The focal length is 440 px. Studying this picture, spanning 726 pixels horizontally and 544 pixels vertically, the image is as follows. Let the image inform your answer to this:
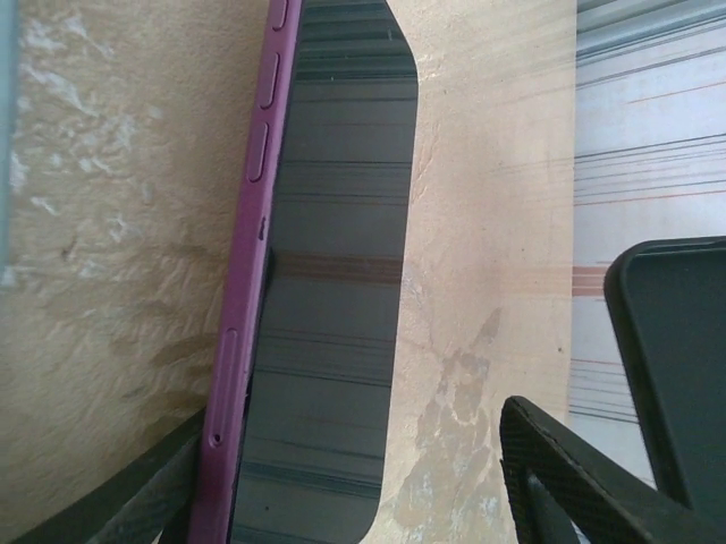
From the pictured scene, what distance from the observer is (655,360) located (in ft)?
0.369

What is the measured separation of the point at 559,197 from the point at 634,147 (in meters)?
0.136

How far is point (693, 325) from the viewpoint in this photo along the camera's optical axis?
0.116 meters

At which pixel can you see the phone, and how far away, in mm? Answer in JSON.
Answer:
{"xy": [328, 282], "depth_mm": 117}

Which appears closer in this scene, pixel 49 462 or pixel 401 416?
pixel 49 462

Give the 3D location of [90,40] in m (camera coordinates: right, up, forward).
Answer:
(-0.048, 0.041, 0.079)

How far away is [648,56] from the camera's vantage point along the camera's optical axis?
39.2 cm

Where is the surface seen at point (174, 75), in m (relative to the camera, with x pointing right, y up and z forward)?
(-0.038, 0.040, 0.091)

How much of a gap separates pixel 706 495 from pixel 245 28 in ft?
0.516

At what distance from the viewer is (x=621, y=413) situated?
0.376 meters

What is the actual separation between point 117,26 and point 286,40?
0.032 m

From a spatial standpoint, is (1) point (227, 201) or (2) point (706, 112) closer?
(1) point (227, 201)

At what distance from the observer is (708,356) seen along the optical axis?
11.5 centimetres

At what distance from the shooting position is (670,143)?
0.375 meters

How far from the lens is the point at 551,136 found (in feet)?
1.001

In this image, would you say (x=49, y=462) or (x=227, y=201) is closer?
(x=49, y=462)

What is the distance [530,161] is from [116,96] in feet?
0.797

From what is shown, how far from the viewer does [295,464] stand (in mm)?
107
